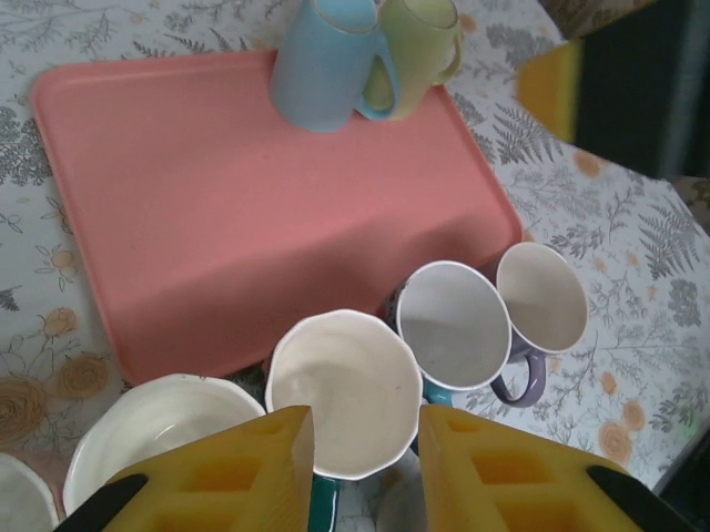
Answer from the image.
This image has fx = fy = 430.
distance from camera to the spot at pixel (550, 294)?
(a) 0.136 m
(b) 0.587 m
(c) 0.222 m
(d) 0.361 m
d
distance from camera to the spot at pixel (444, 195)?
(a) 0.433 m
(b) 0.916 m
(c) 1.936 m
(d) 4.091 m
a
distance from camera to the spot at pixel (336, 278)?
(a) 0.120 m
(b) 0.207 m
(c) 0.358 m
c
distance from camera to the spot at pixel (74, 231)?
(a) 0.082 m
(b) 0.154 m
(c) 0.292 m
c
